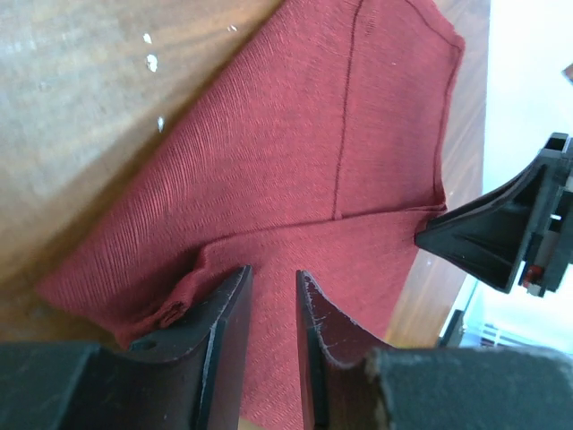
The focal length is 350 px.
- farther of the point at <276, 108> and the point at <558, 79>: The point at <558, 79>
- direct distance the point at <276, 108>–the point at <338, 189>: 0.071 m
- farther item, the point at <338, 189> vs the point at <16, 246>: The point at <338, 189>
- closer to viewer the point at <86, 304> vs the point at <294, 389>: The point at <86, 304>
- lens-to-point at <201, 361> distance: 0.068 m
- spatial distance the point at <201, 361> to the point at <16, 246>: 0.065 m
